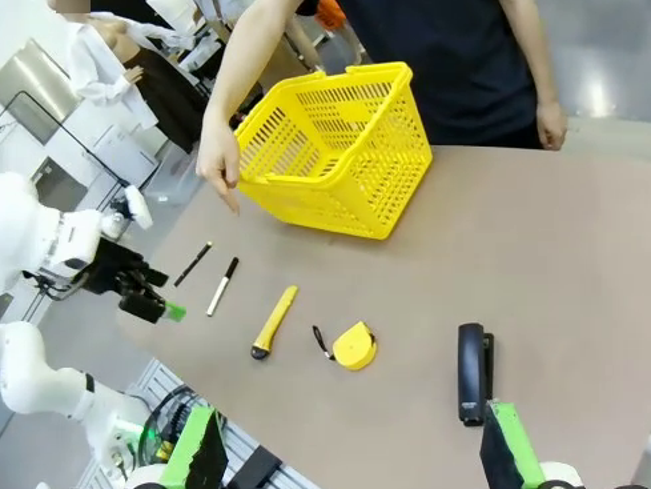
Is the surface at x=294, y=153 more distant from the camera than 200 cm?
No.
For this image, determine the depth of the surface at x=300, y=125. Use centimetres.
97.2
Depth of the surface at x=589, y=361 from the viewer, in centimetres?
48.2
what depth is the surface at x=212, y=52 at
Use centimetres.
299.8
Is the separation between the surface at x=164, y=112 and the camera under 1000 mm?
No.
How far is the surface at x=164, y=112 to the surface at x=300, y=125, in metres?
1.654
